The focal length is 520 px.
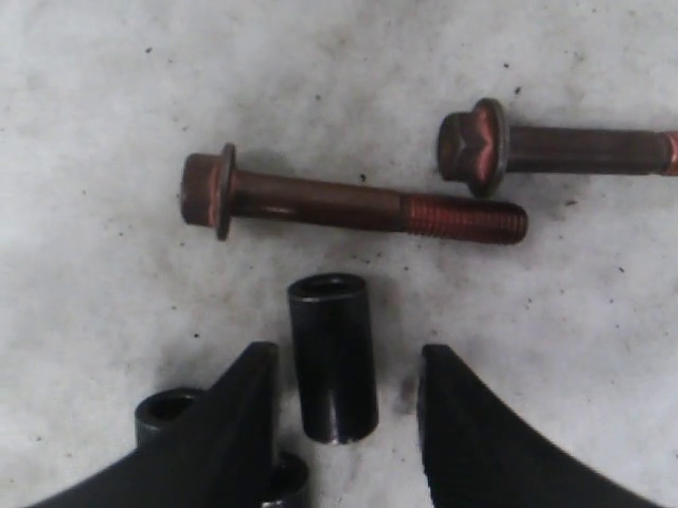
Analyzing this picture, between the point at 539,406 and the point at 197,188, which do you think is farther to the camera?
the point at 539,406

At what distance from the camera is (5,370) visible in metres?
0.124

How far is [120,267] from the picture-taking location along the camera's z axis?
4.70 inches

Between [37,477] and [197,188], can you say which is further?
[37,477]

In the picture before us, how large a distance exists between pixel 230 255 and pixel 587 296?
8.4 cm

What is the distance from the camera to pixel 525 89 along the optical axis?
4.52 inches

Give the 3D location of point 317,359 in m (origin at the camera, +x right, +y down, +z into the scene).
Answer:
(-0.005, 0.027, 0.111)

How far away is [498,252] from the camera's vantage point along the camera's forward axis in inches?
4.80

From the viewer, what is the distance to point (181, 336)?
0.405 feet

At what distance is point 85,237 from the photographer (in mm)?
118

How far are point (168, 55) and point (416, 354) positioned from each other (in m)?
0.088

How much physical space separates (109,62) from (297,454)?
0.329ft

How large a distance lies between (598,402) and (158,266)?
111mm

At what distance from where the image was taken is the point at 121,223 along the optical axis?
0.385 feet

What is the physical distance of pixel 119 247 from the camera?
11.8 cm

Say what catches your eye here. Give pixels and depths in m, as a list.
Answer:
- black sleeve (332, 358): 0.110 m

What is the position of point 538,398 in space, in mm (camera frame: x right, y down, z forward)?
(49, 41, 130)
